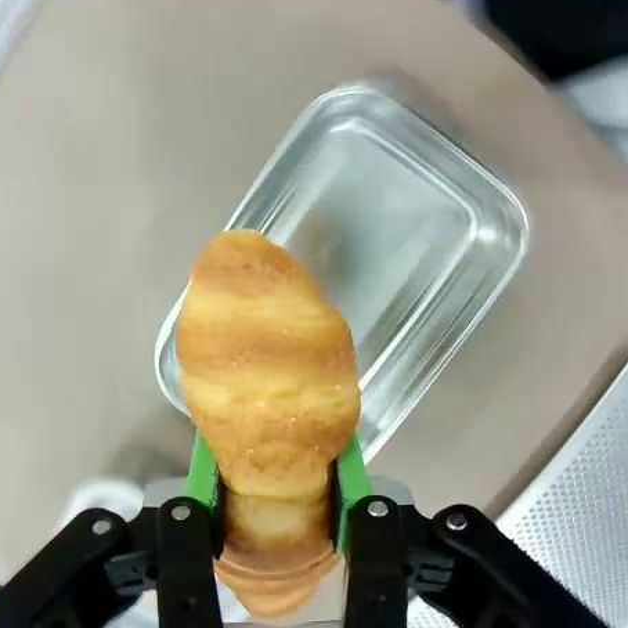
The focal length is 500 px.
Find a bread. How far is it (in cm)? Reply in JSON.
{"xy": [264, 347], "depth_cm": 11.5}
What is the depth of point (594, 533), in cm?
32.1
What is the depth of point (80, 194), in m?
0.287
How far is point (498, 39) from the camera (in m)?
0.243
